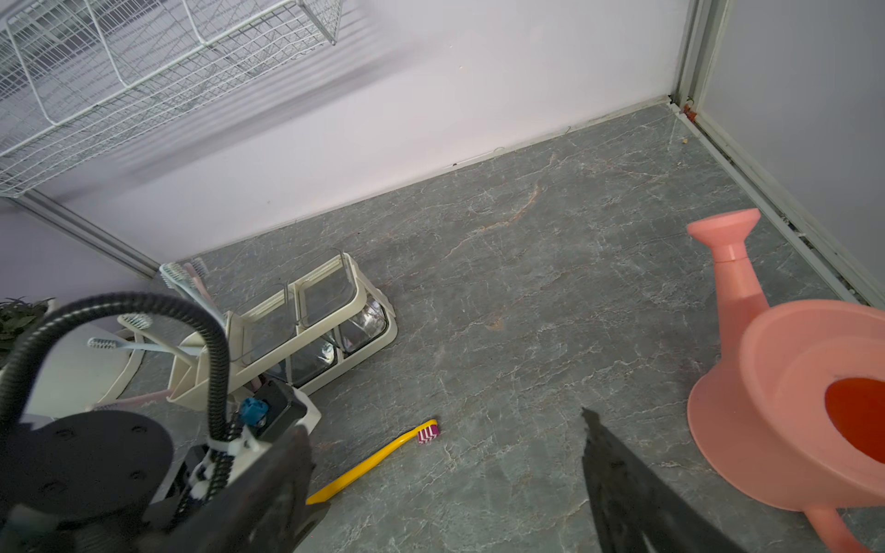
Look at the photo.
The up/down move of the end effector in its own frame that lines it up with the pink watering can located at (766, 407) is 5.2 centimetres down.
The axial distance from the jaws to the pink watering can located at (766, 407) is 5.9 centimetres.
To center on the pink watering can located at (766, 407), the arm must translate right.
